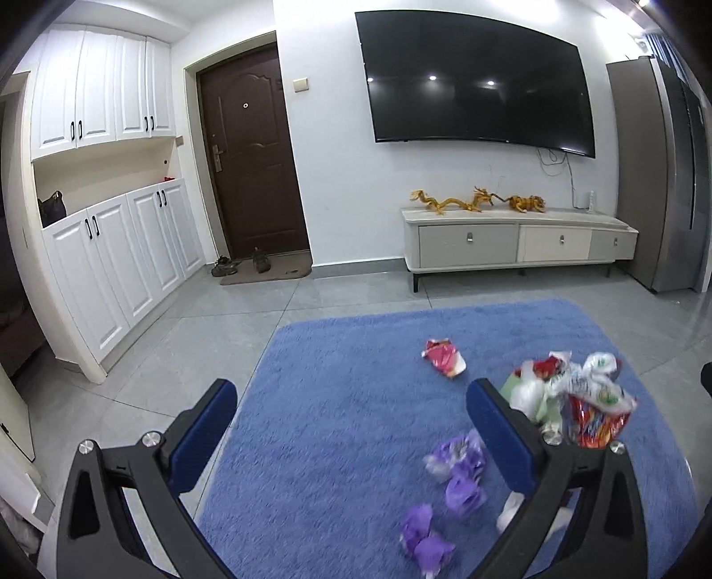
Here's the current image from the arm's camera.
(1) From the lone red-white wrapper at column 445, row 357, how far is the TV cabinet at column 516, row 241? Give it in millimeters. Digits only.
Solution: 1309
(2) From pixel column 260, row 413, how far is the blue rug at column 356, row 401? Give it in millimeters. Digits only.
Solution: 125
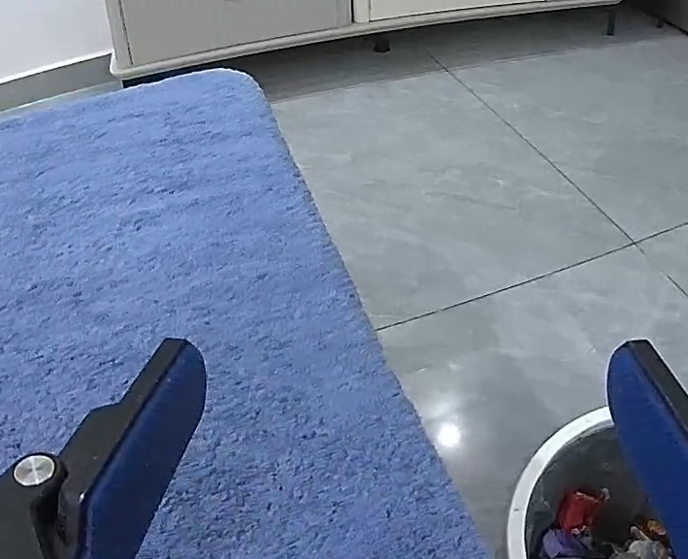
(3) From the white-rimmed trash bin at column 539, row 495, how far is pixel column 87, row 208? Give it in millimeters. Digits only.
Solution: 390
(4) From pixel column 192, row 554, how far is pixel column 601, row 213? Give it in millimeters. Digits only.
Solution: 1058
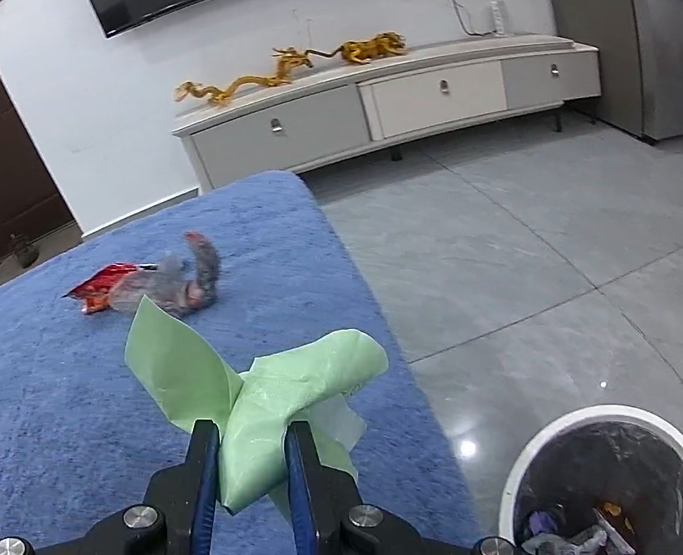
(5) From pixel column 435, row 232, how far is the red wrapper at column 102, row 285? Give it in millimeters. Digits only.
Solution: 1032
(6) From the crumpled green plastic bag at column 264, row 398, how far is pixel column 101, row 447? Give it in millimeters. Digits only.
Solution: 176
